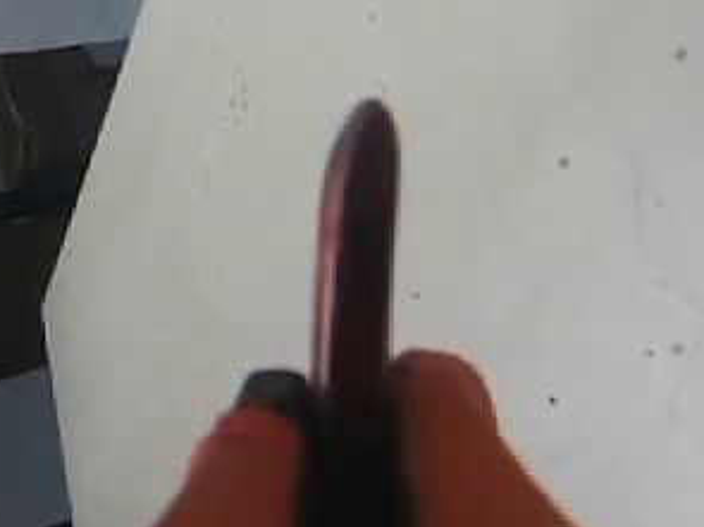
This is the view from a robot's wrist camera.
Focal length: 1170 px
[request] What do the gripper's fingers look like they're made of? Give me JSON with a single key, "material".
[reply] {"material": "rubber or soft plastic"}
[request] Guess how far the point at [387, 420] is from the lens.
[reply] 10.8 cm
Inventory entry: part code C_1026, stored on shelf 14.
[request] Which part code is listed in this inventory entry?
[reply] C_1026
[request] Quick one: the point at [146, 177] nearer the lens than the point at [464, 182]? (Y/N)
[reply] N
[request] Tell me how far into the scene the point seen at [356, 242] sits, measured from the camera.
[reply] 10.3 cm
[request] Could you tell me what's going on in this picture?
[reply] Two orange gripper fingers hold a long, shiny, dark red object with a rounded tip above a whitish surface dotted with dark specks.
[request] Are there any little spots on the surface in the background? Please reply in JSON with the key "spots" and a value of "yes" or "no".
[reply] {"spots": "yes"}
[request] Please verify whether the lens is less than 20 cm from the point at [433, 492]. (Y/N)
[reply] Y
